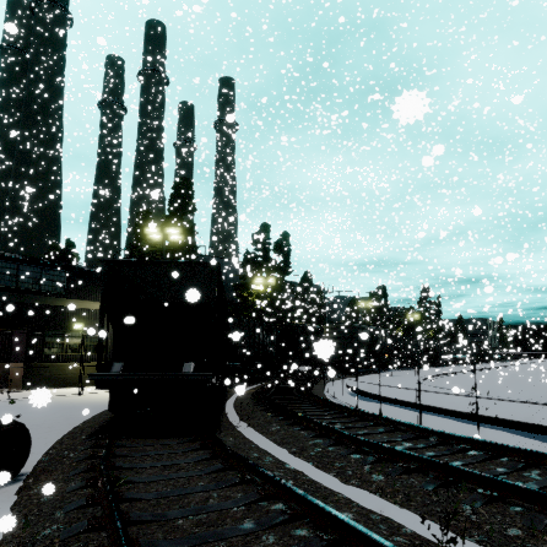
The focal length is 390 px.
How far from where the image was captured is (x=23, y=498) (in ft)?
17.6

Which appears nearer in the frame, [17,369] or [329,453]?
[329,453]

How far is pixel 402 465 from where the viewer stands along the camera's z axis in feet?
20.7

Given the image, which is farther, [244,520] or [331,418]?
[331,418]

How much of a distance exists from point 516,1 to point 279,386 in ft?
63.8

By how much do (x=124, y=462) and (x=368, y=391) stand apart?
15452 mm

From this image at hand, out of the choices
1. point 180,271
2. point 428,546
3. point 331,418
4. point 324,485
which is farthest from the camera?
point 331,418

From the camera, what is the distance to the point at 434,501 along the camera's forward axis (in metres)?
5.13

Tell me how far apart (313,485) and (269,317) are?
115ft

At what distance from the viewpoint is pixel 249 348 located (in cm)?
2651

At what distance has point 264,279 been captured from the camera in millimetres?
41096

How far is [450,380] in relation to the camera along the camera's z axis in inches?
1279

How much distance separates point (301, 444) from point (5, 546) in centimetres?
578

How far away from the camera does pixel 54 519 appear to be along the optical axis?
4.51m

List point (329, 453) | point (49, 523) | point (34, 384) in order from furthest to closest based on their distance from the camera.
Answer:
point (34, 384)
point (329, 453)
point (49, 523)

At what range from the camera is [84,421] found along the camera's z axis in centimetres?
1190

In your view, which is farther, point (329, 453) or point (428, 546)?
point (329, 453)

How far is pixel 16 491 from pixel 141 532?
299cm

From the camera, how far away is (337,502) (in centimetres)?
514

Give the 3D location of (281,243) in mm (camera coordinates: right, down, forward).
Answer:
(989, -3547, 49882)

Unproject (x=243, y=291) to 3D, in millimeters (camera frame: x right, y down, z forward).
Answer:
(-3179, 2060, 41316)

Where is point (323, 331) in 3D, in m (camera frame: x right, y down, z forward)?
(5.34, 6.45, 41.90)

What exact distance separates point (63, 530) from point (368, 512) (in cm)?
366
